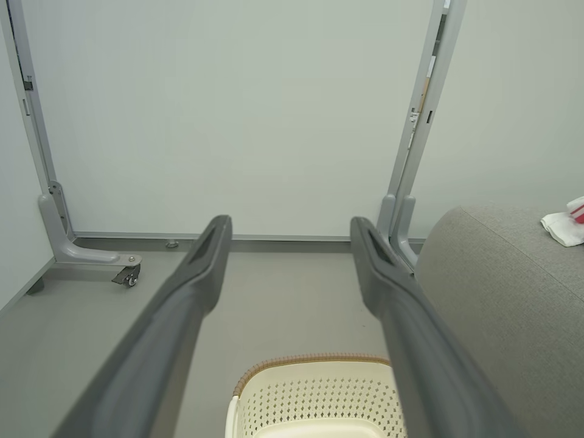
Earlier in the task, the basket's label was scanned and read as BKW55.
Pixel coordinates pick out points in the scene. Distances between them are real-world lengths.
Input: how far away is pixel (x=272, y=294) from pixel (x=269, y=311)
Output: 0.065 metres
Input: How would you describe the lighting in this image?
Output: The lighting is soft and even, with no harsh shadows.
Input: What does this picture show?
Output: A gripper's two grey fingers reach out over a cream perforated basket on a grey floor, with white panels behind and a grey upholstered piece to the right.
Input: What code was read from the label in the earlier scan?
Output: BKW55
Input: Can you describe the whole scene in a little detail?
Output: Large white panels in grey metal frames stand on a plain grey floor, and a caster is visible on one foot at the left. A cream basket with a perforated side and a brown rim sits at the bottom, between two dark grey gripper fingers. On the right is a grey fabric-covered piece of furniture with a white and red item resting on it.
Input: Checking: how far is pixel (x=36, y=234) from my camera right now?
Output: 0.663 metres
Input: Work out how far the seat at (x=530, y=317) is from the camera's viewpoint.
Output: 0.461 metres
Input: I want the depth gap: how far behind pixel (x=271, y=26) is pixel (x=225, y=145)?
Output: 0.118 metres
